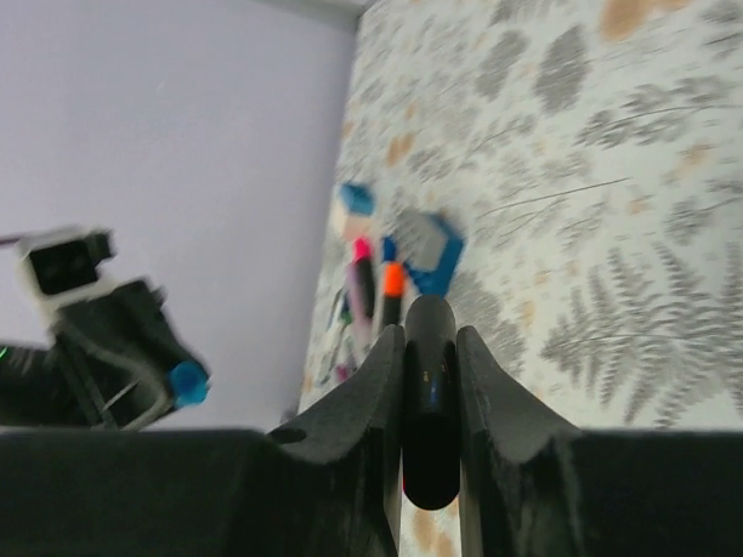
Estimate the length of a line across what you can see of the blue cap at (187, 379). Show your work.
Physical span ≈ 2.8 cm
Opposite edges: (182, 362), (196, 404)
Apparent span = sqrt((196 - 182)^2 + (404 - 362)^2) = 44 px
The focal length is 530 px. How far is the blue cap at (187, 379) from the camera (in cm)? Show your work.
Depth = focal length * physical span / apparent span = 530 * 2.8 / 44 = 33.7 cm
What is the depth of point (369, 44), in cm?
78.3
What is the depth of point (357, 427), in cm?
7.7
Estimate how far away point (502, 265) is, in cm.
40.4
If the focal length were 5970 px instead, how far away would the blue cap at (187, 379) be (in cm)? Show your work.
Depth = focal length * physical span / apparent span = 5970 * 2.8 / 44 = 379.9 cm
